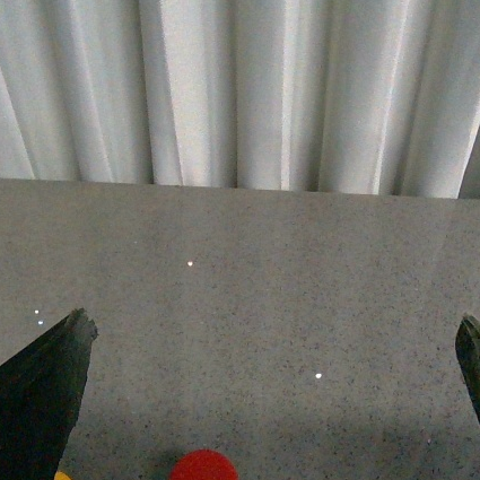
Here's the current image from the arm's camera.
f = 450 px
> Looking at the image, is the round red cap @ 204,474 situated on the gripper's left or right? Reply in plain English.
Aligning the TCP with the round red cap @ 204,474 requires a shift to the left.
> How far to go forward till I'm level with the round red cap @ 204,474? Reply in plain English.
Along the gripper's pointing direction, the round red cap @ 204,474 lies ahead of the fingertips by 65 mm.
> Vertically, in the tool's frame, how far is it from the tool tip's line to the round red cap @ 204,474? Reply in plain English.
In the gripper frame, the vertical correction needed to align with the round red cap @ 204,474 is 163 mm down.
